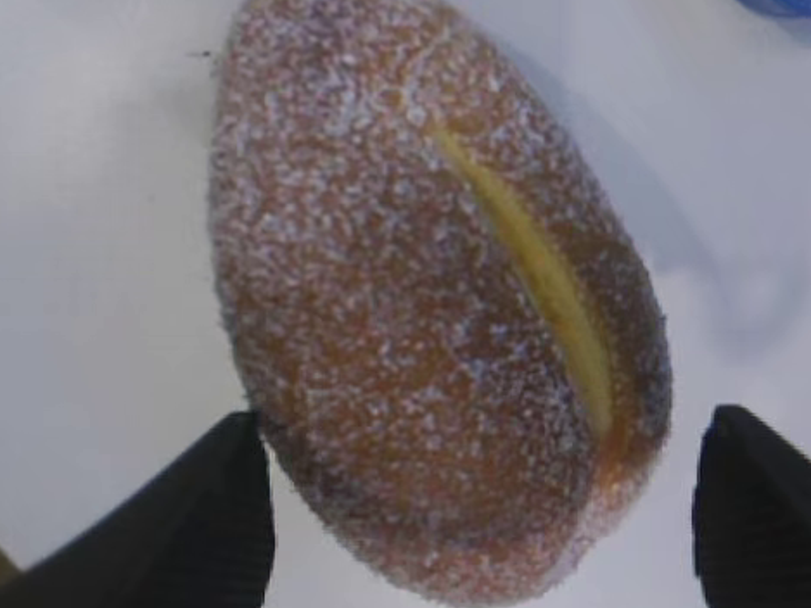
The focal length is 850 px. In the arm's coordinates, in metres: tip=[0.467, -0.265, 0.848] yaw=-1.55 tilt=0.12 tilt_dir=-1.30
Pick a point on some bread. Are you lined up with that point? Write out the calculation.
Bread: at (434, 278)
Where the gripper would land: (480, 432)
Gap right in the picture ≈ -0.006 m
Gap up in the picture ≈ 0.025 m
Picture right, in the arm's axes = (cos(yaw), sin(yaw)) = (cos(-1.55), sin(-1.55)) = (0.021, -1.000)
Picture up, in the arm's axes = (-sin(yaw), cos(yaw)) = (1.000, 0.021)
Move = gap right × picture right + gap up × picture up = -0.006 × (0.021, -1.000) + 0.025 × (1.000, 0.021) = (0.025, 0.007) m
Goal = tip + move = (0.467, -0.265) + (0.025, 0.007) = (0.492, -0.258) m
Distance to move = √(0.025² + 0.007²) = 0.026 m
Lined up (within 0.02 m)? 0.026 ≥ 0.02, so no
